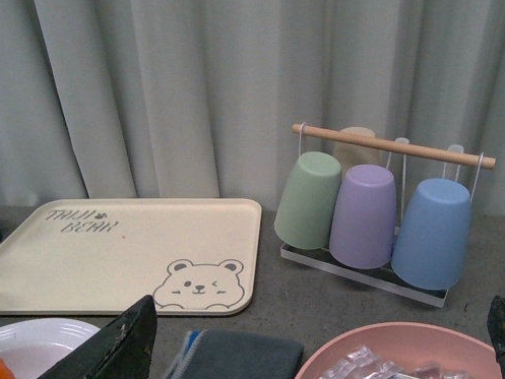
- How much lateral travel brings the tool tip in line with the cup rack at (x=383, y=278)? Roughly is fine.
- right: 12 cm
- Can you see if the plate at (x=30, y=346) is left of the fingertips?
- yes
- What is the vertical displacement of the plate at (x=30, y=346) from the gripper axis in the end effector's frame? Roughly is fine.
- down: 26 cm
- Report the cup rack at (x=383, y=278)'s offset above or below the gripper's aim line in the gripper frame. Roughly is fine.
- down: 26 cm
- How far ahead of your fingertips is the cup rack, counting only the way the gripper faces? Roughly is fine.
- 33 cm
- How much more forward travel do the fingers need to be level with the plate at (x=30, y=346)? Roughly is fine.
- 22 cm
